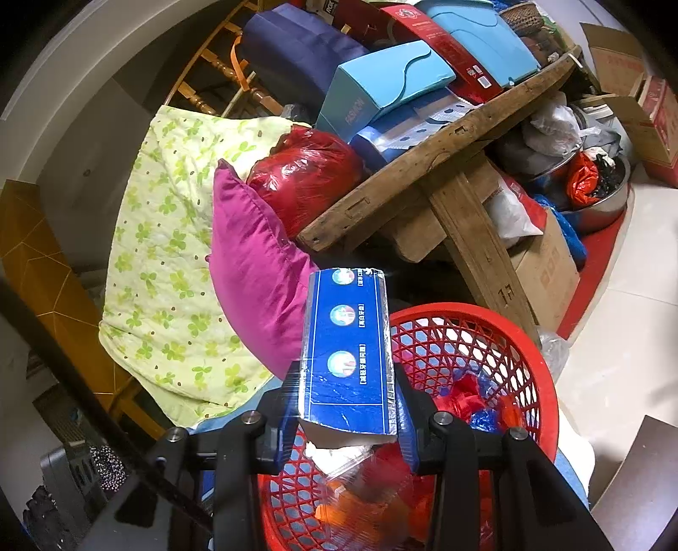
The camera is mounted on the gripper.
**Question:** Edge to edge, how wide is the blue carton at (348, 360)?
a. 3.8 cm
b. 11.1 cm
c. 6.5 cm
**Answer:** a

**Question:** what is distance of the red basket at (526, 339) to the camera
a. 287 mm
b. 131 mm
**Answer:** b

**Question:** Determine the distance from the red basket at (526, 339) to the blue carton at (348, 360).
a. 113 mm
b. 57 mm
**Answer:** a

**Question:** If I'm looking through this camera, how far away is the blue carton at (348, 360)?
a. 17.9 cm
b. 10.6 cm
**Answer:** b

